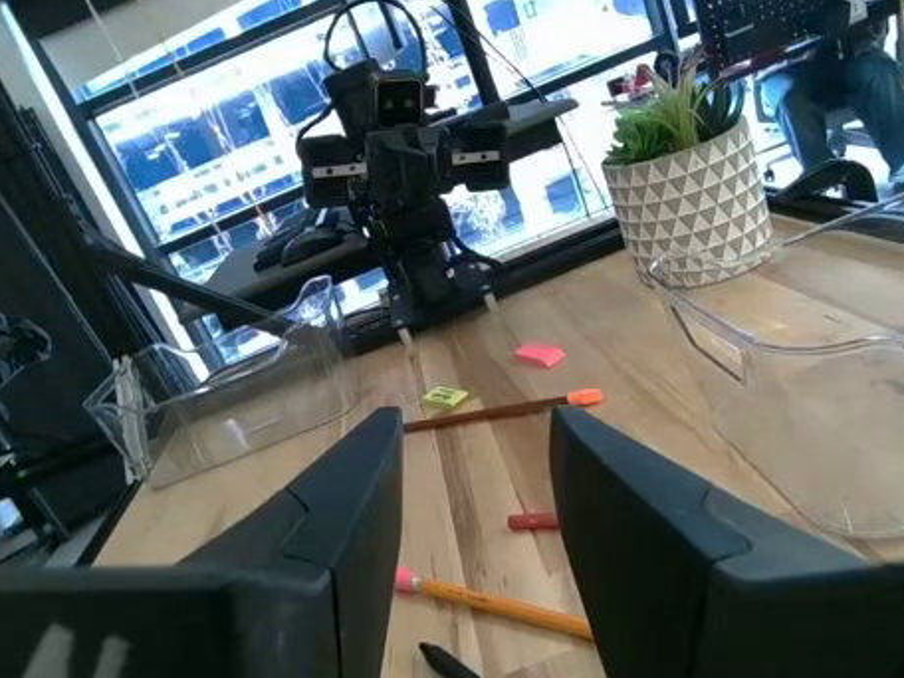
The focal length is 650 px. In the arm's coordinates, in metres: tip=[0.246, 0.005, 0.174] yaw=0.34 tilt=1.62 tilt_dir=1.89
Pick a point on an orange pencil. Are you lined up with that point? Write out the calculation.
Orange pencil: pixel (504, 607)
Where the gripper would land, going straight down: below the image
Error right in the image ~ -0.038 m
Error up in the image ~ 0.171 m
Image right, in the arm's axes = (cos(yaw), sin(yaw)) = (cos(0.34), sin(0.34)) = (0.943, 0.333)
Image up, in the arm's axes = (-sin(yaw), cos(yaw)) = (-0.333, 0.943)
Move = error right * image right + error up * image up = -0.038 * (0.943, 0.333) + 0.171 * (-0.333, 0.943) = (-0.093, 0.149) m
New position = tip + move = (0.246, 0.005) + (-0.093, 0.149) = (0.153, 0.154) m
Distance to move = sqrt((-0.093)**2 + 0.149**2) = 0.176 m
Lined up (within 0.02 m)? 0.176 >= 0.02, so no
